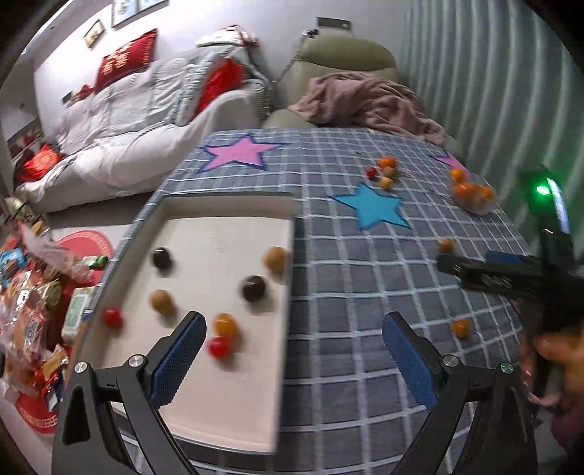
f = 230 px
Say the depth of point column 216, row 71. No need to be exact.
83cm

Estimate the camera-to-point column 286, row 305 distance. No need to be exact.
21cm

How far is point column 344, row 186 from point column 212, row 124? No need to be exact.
76cm

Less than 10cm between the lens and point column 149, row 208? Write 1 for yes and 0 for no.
0

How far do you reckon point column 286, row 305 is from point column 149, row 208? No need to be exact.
29cm

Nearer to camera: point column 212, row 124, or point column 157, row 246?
Point column 157, row 246

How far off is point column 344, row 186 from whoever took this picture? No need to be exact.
37cm

